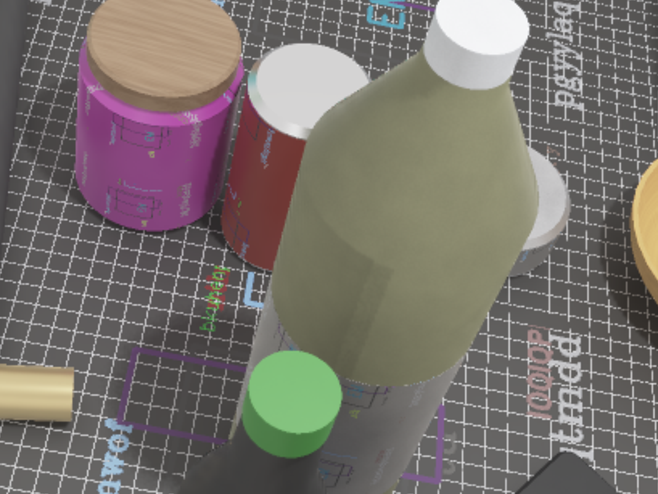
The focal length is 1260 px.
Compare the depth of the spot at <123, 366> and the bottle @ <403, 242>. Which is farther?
The spot at <123, 366>.
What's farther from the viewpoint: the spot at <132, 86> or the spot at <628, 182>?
The spot at <628, 182>.
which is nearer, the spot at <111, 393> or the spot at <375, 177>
The spot at <375, 177>.
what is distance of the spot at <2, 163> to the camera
692 mm.
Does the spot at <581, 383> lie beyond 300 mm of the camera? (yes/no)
Yes.
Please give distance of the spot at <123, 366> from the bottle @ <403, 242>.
271 mm.
